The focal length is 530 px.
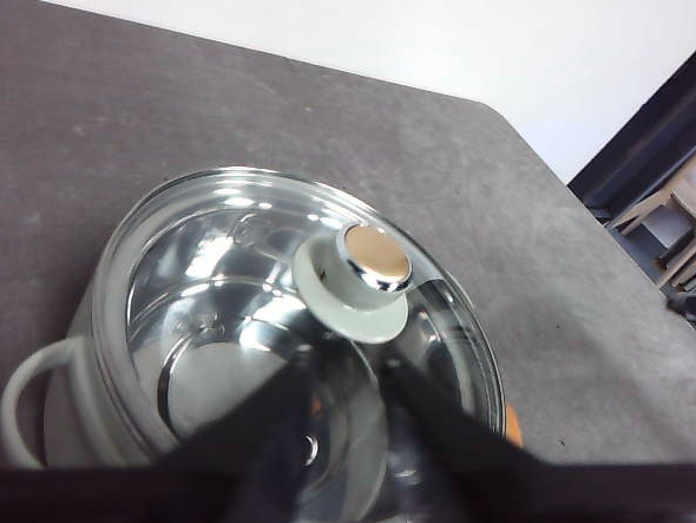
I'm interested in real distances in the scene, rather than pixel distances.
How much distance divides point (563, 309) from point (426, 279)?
0.41m

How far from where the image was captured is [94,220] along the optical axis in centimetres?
44.8

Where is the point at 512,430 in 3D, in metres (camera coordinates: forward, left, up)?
(0.374, -0.114, -0.117)

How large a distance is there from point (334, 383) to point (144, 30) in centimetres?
53.6

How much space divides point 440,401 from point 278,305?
29.8cm

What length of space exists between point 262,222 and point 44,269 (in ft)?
0.57

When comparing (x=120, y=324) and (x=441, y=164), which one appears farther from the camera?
(x=441, y=164)

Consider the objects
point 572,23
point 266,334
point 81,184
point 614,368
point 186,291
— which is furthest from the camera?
point 572,23

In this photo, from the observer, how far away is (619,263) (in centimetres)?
90.3

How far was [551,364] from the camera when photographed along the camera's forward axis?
2.040ft

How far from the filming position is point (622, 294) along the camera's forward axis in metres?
0.83

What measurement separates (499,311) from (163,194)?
450 mm

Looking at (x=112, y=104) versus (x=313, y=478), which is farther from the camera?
(x=112, y=104)

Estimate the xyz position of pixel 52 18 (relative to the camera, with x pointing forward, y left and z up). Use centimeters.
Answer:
(60.8, 33.6, 27.7)

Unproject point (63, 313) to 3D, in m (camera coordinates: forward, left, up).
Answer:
(0.386, 0.204, -0.037)

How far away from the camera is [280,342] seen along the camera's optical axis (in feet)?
1.32

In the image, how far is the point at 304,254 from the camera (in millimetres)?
285

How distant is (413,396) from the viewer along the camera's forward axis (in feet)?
0.33

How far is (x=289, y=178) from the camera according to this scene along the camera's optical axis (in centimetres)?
37.9

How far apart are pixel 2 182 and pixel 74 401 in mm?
283

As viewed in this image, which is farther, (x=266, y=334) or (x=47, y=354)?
(x=266, y=334)

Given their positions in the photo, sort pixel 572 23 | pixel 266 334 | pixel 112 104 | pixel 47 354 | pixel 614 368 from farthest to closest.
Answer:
pixel 572 23 > pixel 614 368 > pixel 112 104 > pixel 266 334 > pixel 47 354

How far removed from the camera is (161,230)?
0.29 m
